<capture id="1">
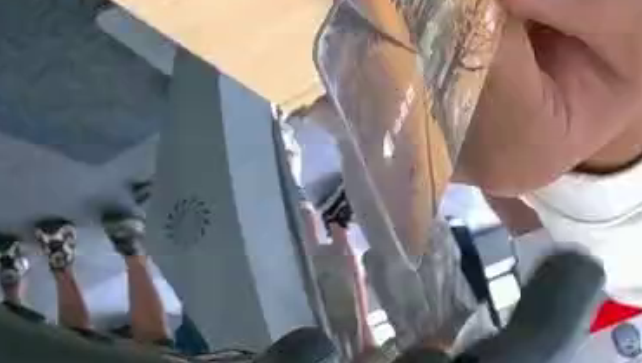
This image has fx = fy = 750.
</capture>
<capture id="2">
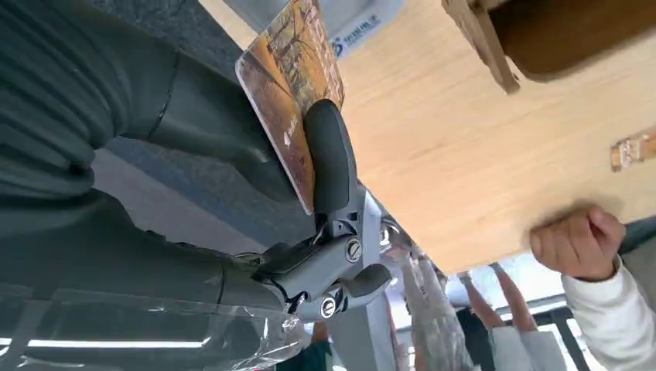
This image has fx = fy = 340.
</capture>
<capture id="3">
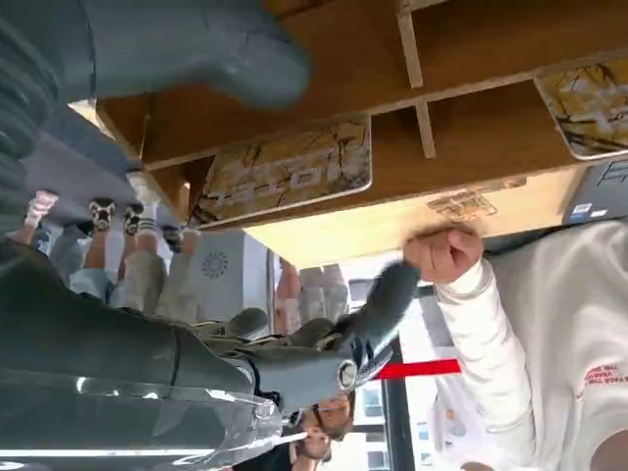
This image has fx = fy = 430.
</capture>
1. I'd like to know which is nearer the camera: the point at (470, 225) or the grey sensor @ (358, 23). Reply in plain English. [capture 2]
Checking the point at (470, 225) against the grey sensor @ (358, 23), the one with less depth is the grey sensor @ (358, 23).
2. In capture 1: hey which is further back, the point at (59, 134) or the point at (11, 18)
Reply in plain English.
In terms of distance to the camera, between the point at (59, 134) and the point at (11, 18) the larger belongs to the point at (59, 134).
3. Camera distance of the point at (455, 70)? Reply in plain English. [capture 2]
The camera is separated from the point at (455, 70) by 0.26 metres.
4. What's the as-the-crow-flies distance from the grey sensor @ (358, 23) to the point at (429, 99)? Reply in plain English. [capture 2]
From the grey sensor @ (358, 23) to the point at (429, 99) it is 0.11 metres.
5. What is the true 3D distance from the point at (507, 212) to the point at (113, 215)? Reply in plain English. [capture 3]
Between the point at (507, 212) and the point at (113, 215), the distance is 2.13 metres.
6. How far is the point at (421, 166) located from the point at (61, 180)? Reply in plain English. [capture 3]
Between the point at (421, 166) and the point at (61, 180), the distance is 2.08 metres.
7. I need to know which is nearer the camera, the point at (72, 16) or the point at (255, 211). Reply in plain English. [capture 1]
Comparing how far the point at (72, 16) and the point at (255, 211) are from the camera, the nearer is the point at (255, 211).
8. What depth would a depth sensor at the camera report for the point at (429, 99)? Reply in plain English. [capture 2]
From where the picture was taken, the point at (429, 99) is about 0.28 metres away.
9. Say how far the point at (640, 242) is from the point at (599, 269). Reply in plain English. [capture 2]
The distance separating the point at (640, 242) and the point at (599, 269) is roughly 0.38 metres.
